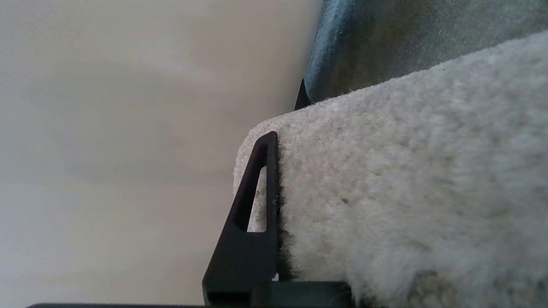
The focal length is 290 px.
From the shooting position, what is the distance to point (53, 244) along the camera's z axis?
0.274 metres

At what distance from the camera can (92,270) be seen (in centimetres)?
33.3

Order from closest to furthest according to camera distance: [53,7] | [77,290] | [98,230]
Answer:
[53,7], [98,230], [77,290]

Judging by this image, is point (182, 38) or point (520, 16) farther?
point (520, 16)

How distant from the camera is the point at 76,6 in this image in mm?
136

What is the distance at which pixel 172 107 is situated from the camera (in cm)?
19.6

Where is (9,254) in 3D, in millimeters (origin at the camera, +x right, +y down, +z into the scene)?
(-248, 94, 266)

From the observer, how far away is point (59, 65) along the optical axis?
154 mm

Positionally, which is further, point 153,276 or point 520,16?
point 153,276

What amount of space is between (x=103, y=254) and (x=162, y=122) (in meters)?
0.204

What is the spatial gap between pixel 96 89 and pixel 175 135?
0.061 metres

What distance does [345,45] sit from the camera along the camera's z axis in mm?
395

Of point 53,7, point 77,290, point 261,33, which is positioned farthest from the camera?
point 77,290

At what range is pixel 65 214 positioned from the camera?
247mm

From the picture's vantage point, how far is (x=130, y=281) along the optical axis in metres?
0.386

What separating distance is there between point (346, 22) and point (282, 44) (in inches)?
9.07

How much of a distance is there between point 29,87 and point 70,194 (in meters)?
0.104

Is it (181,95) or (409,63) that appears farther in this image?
(409,63)

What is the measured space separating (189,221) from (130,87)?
0.595 feet

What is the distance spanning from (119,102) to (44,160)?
7.4cm

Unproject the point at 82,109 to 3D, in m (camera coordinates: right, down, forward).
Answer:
(-0.119, -0.028, 0.178)

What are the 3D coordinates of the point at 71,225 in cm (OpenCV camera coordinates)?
(-18.5, 6.6, 26.0)

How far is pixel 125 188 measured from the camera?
0.244 m
